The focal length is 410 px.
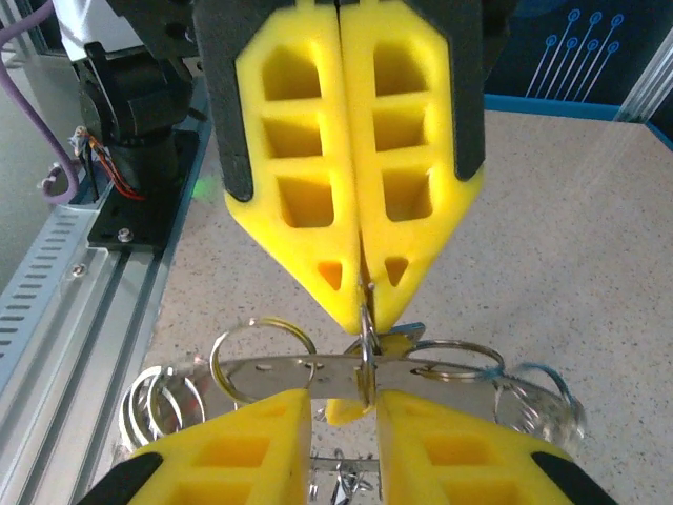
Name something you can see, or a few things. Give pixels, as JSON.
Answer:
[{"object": "silvery metal keyring", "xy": [367, 358]}]

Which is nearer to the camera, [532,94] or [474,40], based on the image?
[474,40]

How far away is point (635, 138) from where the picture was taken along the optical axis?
66.3 centimetres

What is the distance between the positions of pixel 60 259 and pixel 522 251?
461mm

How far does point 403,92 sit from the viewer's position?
85mm

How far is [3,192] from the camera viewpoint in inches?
16.68

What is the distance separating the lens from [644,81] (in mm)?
720

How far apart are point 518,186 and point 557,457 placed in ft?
1.723

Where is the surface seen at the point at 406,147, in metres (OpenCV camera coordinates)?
(0.014, -0.023, 0.086)

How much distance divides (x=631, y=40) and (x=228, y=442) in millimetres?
877

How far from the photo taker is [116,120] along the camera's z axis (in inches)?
13.52

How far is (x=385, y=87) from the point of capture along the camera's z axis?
84 millimetres

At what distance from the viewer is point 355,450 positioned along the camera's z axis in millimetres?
291

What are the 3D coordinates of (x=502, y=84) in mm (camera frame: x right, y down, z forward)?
(289, -303, 721)

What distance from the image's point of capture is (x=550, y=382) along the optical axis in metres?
0.343

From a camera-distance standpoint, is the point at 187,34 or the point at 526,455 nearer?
the point at 526,455

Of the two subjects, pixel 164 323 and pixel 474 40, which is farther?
pixel 164 323
